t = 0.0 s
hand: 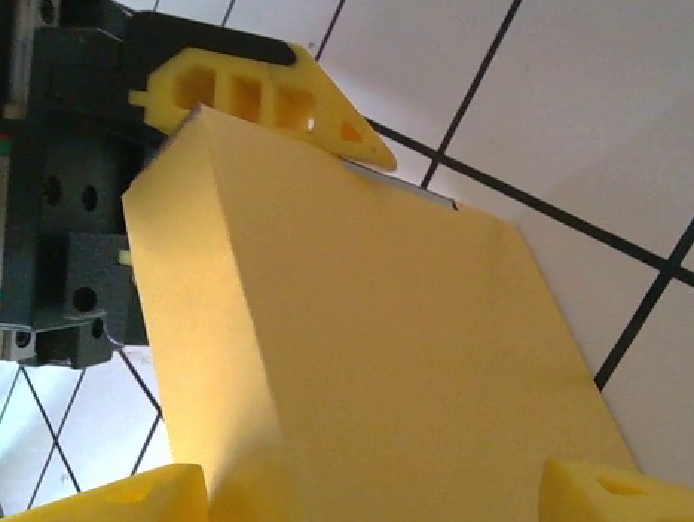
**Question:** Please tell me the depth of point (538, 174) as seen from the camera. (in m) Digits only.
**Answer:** 0.210

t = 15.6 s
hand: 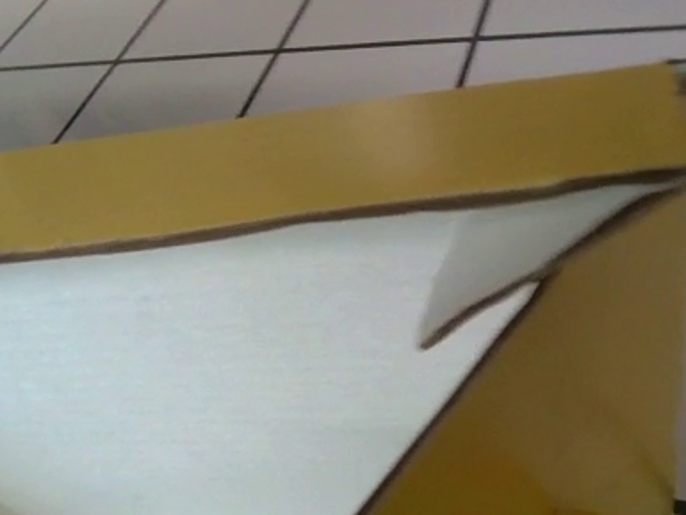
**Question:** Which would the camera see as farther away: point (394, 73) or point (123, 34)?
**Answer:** point (123, 34)

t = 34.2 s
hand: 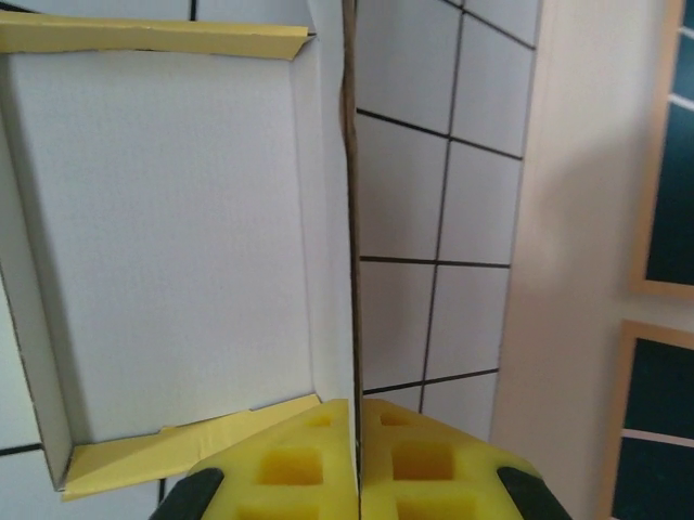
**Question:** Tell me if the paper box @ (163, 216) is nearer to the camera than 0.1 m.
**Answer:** no

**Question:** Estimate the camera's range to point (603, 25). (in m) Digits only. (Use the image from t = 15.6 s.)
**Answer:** 0.292

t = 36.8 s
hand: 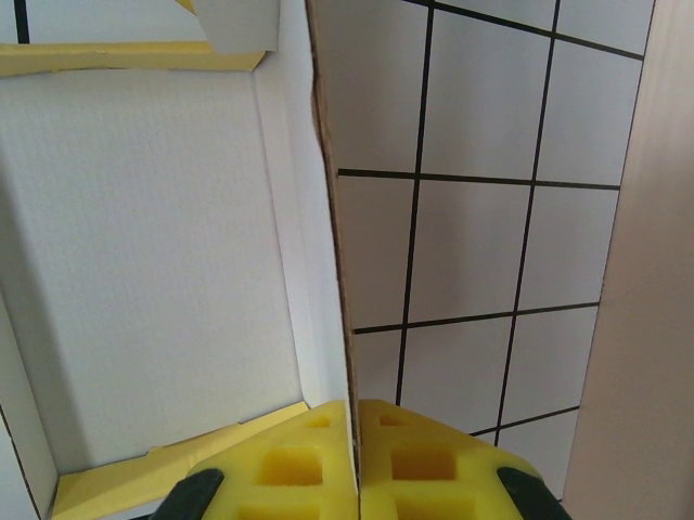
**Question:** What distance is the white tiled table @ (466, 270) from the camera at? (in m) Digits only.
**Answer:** 0.303

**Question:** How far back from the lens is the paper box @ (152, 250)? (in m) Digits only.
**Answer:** 0.215

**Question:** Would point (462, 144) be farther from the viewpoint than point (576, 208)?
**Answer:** no

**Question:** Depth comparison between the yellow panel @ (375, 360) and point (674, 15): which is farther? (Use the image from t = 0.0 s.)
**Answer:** point (674, 15)

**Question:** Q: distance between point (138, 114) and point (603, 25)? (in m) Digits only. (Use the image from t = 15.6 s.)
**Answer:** 0.220

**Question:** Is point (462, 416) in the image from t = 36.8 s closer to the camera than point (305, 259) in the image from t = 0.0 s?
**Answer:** no

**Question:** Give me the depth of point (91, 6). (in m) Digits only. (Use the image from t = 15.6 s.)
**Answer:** 0.456

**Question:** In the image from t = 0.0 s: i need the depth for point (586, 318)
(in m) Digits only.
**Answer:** 0.190

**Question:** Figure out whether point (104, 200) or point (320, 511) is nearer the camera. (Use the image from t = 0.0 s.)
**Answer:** point (320, 511)

